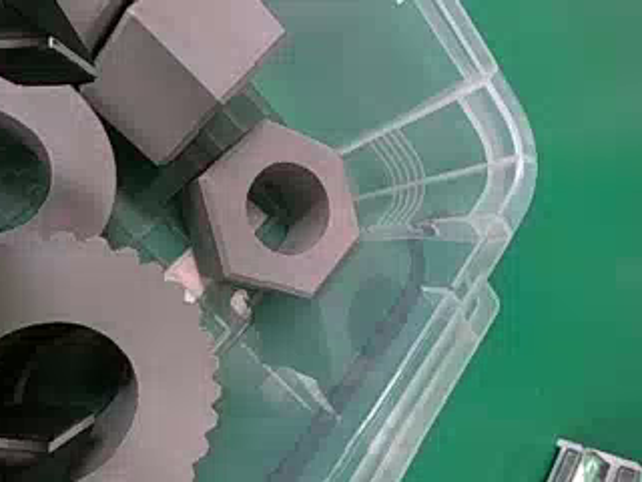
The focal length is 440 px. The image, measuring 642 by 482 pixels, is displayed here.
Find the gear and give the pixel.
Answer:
(179, 332)

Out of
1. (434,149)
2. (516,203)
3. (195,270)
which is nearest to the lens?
(516,203)

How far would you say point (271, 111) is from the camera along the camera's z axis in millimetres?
289

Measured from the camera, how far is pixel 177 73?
0.560ft

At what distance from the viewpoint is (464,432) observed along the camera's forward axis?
14.26 inches

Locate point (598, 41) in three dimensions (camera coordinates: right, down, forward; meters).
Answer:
(0.336, -0.242, 0.533)

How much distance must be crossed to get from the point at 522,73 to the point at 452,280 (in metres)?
0.37

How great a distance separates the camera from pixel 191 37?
171 millimetres

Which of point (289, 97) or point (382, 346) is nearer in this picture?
point (382, 346)

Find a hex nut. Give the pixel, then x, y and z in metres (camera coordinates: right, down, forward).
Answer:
(334, 227), at (0.007, -0.007, 0.244)

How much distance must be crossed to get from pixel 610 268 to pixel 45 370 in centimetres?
54.4

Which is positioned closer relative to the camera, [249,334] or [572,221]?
[249,334]

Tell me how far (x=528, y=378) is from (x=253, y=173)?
338 millimetres

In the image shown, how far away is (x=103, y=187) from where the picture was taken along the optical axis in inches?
7.10

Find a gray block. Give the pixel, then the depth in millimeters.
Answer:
(179, 69), 170 millimeters

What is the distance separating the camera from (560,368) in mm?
433

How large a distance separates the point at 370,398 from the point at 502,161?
0.12m

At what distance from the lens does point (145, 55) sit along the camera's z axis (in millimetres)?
169

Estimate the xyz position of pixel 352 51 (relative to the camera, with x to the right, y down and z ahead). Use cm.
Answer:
(1.6, -9.6, 22.0)

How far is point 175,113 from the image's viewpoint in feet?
0.60
